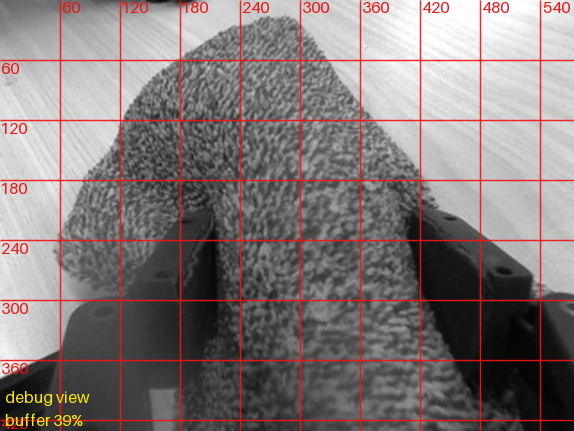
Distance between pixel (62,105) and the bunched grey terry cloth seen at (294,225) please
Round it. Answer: 14 cm.
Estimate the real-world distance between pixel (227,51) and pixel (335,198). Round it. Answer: 5 cm.
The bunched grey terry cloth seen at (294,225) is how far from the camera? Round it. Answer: 7 cm.
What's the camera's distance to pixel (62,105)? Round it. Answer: 17 cm.
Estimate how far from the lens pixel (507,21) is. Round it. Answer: 18 cm.
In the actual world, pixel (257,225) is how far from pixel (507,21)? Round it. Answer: 17 cm.
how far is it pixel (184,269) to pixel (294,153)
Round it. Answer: 3 cm.
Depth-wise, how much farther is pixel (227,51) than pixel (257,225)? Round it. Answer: 2 cm.
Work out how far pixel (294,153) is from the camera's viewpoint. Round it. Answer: 8 cm.
